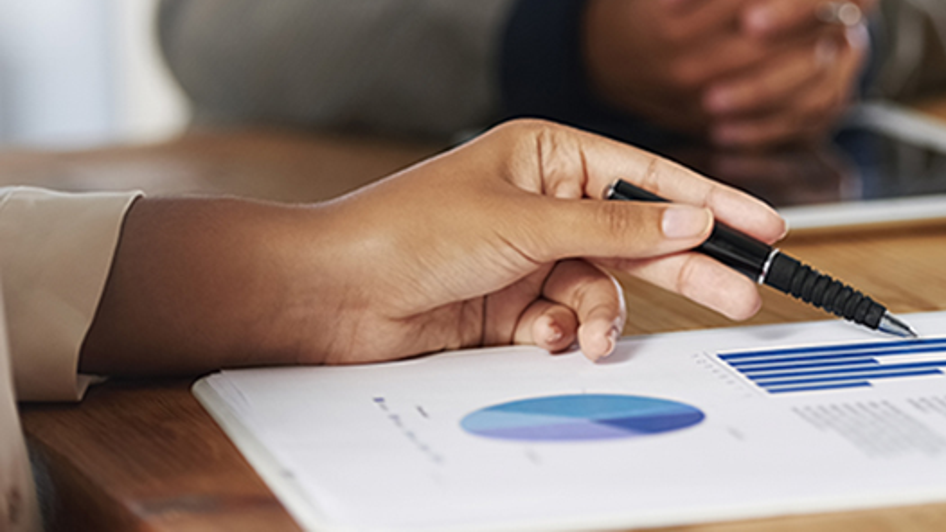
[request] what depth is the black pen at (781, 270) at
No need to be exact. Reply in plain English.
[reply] Depth: 28 inches.
